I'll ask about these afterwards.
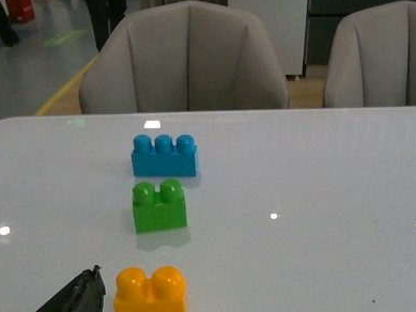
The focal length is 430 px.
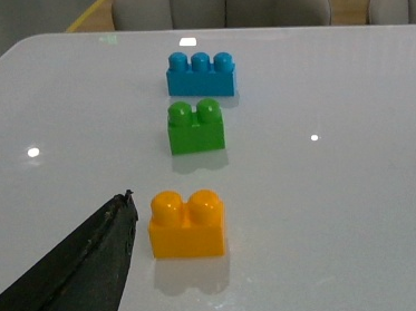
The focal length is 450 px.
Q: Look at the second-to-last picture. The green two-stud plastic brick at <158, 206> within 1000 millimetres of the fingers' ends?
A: Yes.
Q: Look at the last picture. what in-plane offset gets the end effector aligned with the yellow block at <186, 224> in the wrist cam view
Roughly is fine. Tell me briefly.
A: Approximately 73 millimetres left and 216 millimetres down.
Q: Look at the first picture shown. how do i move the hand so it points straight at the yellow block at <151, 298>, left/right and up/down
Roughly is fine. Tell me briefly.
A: About 74 millimetres left and 217 millimetres down.
